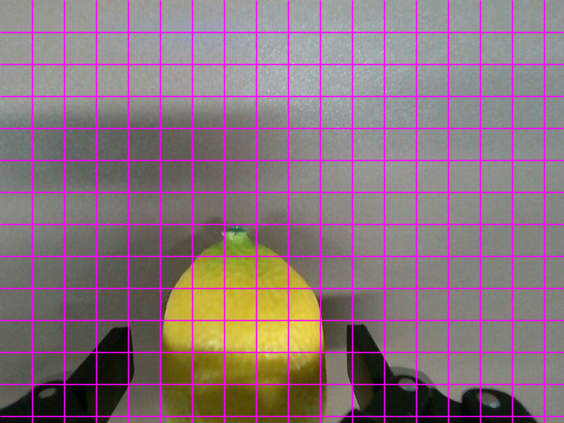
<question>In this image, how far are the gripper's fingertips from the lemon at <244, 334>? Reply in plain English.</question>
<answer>The Euclidean distance from the gripper fingertips to the lemon at <244, 334> is 0.061 m.</answer>
